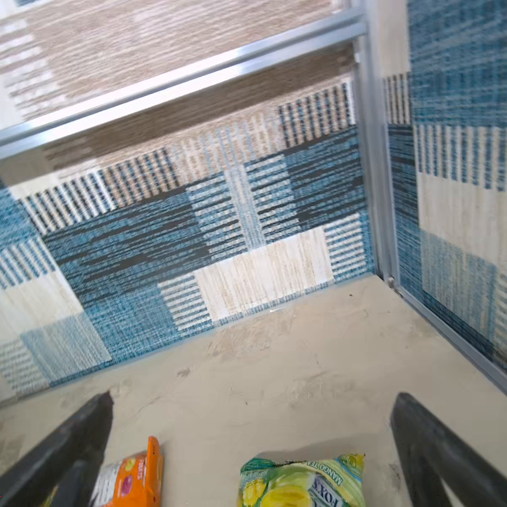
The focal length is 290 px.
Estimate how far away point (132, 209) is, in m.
0.477
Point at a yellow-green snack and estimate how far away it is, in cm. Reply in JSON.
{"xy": [325, 483], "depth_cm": 24.3}
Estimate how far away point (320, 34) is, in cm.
36.5
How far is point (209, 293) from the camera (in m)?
0.550
